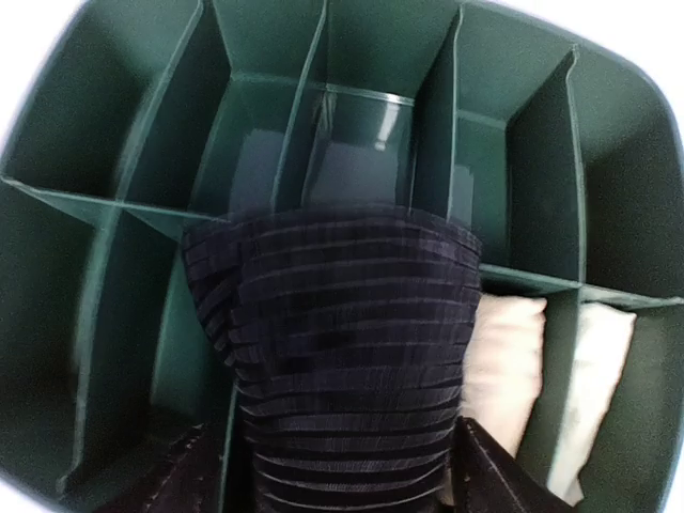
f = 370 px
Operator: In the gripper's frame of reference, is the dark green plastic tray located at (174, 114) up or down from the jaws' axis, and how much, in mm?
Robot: You'd move 80 millimeters up.
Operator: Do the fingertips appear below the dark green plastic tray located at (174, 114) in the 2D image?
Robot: Yep.
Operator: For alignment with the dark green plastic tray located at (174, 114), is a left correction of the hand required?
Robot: Yep.
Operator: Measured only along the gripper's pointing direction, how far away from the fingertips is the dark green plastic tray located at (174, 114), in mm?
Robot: Around 101 millimeters to go.
